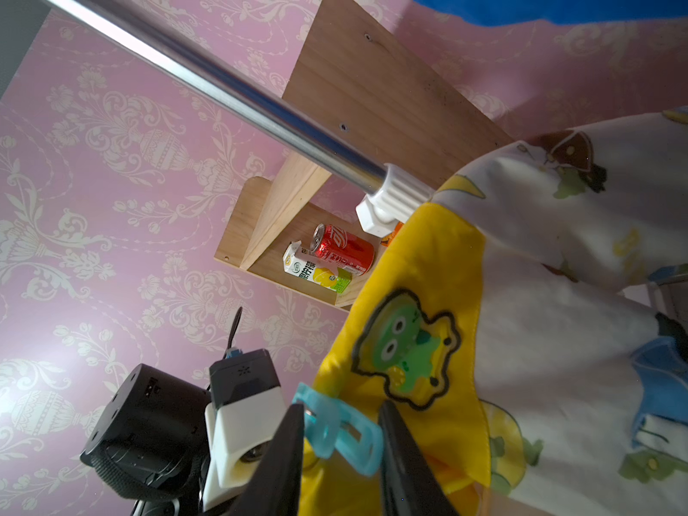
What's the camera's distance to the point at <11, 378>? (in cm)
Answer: 54.5cm
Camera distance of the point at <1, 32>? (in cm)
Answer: 51.5cm
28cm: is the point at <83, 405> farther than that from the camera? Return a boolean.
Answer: true
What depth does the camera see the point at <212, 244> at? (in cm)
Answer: 68.8cm
